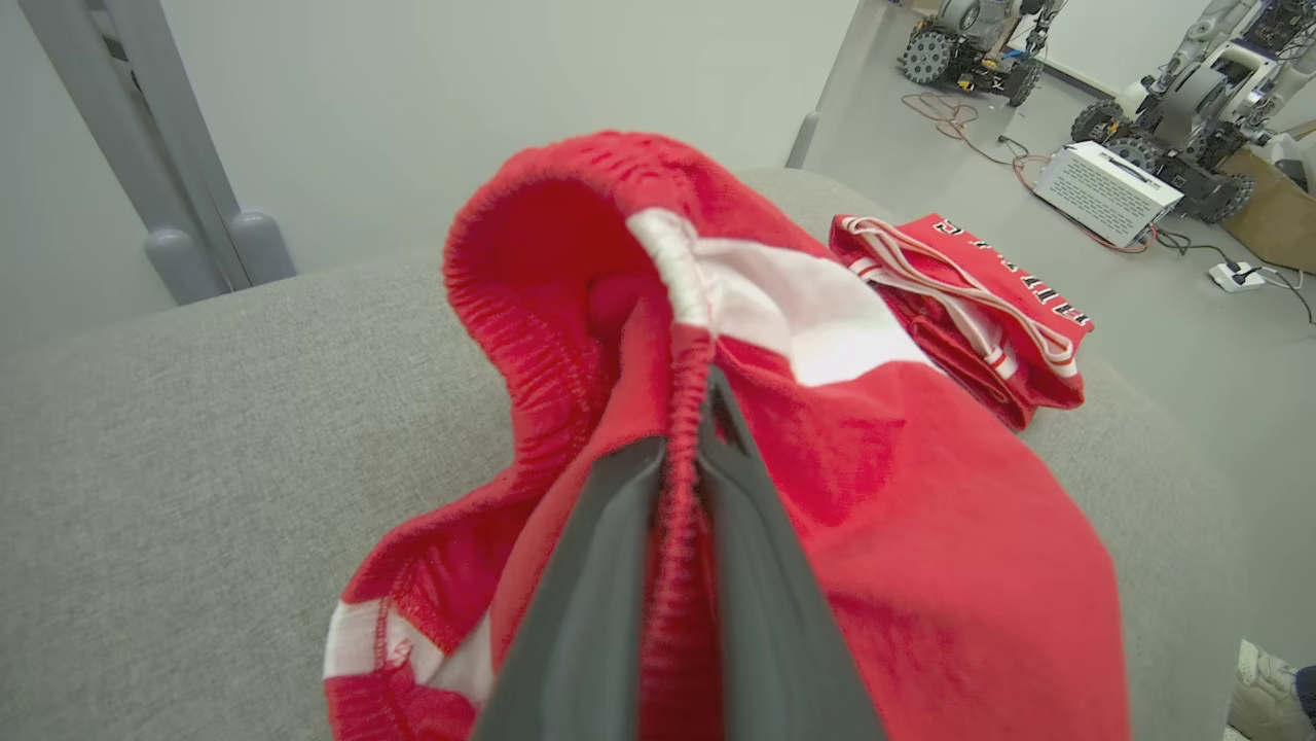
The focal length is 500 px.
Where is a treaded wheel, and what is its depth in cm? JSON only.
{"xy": [929, 53], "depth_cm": 226.0}
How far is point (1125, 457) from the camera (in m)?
0.322
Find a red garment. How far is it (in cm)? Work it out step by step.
Location: (989, 320)
Endpoints: (863, 217), (1083, 400)
Size in the image = sqrt((1083 - 863)^2 + (400 - 217)^2) = 286 px
True size ≈ 17.5 cm
Depth = focal length * true size / size in the image = 500 * 17.5 / 286 = 30.6 cm
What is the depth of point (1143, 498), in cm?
29.9
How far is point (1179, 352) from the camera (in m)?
1.263
